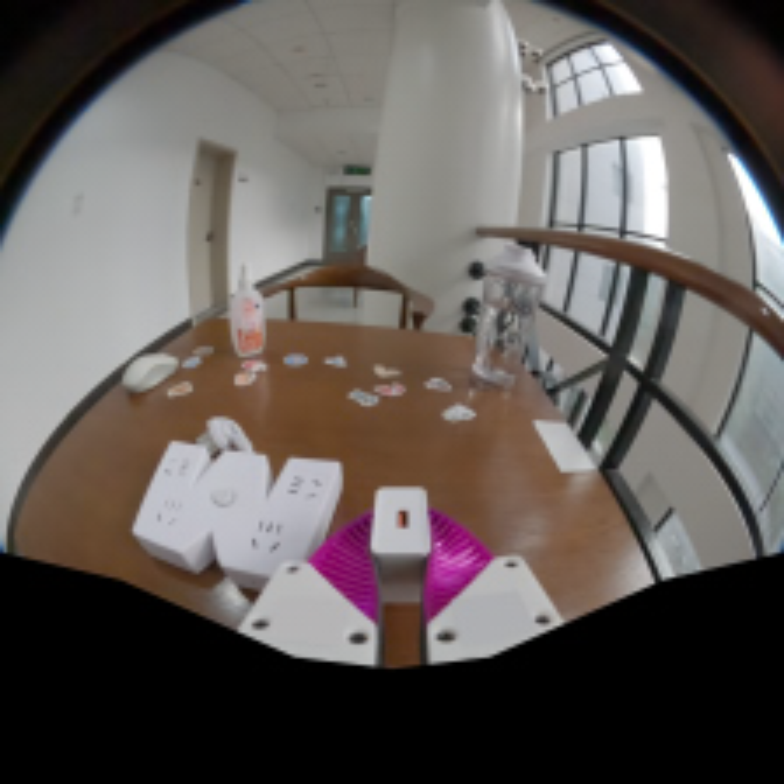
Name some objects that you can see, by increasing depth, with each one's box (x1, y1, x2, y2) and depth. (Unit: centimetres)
- white power strip: [214, 458, 343, 592], 19.3 cm
- white paper card: [536, 420, 595, 472], 31.8 cm
- white computer mouse: [122, 354, 178, 392], 32.9 cm
- clear plastic bottle: [472, 245, 546, 388], 35.3 cm
- small sticker: [441, 402, 476, 424], 38.0 cm
- small sticker: [350, 388, 378, 406], 38.7 cm
- clear plastic bottle: [231, 266, 266, 357], 41.3 cm
- wooden chair: [259, 262, 434, 329], 87.3 cm

